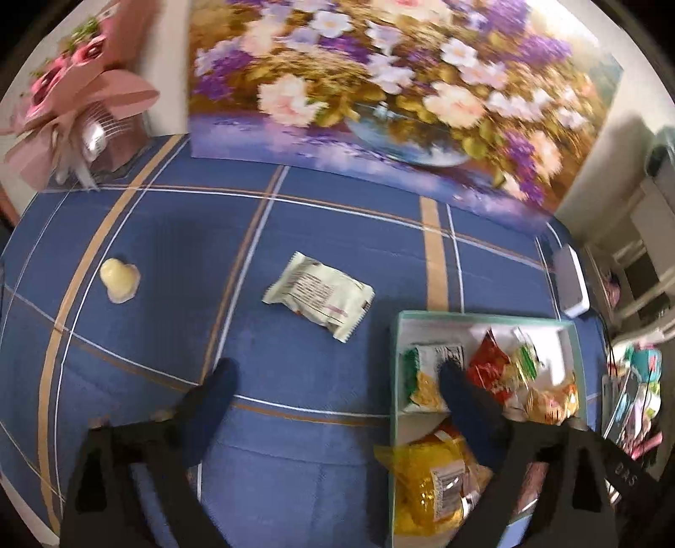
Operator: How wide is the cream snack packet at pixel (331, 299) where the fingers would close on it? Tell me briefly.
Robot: Something like 0.052 meters.
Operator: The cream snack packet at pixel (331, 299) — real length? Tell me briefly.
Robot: Estimated 0.086 meters.
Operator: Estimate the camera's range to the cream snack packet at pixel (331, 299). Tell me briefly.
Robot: Approximately 0.226 meters.
